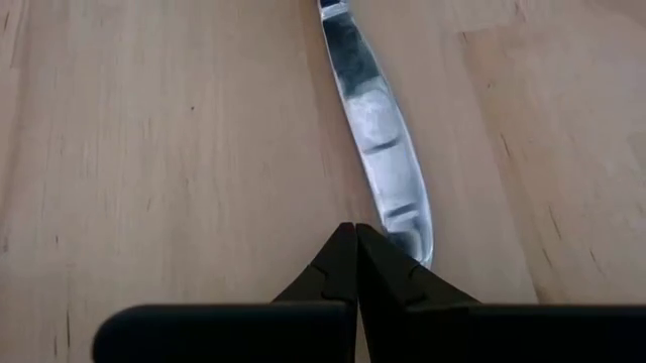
Now find how far the surface at (x=410, y=261) is from the surface at (x=507, y=193). Use a full sentence. The surface at (x=507, y=193) and the surface at (x=410, y=261) sit about 5.1 centimeters from each other.
From the camera's point of view, is the surface at (x=138, y=330) or the surface at (x=461, y=85) farther away? Use a full sentence. Out of the surface at (x=461, y=85) and the surface at (x=138, y=330), the one further from the camera is the surface at (x=461, y=85).
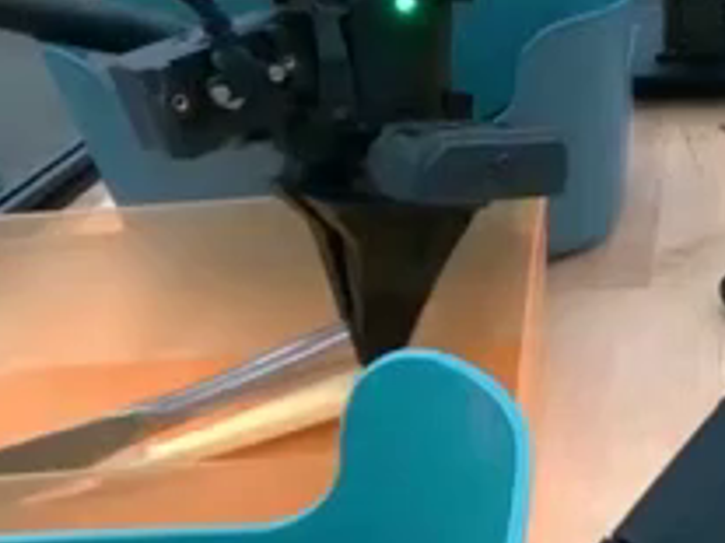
Now find how far the surface at (x=260, y=110) is from the surface at (x=464, y=8). Use a full sentence. The surface at (x=464, y=8) and the surface at (x=260, y=110) sit about 31.8 centimeters from each other.
From the camera's point of view, is the surface at (x=373, y=82) or the surface at (x=89, y=22) farther away? Use a full sentence. Out of the surface at (x=89, y=22) and the surface at (x=373, y=82), the one further from the camera is the surface at (x=89, y=22).
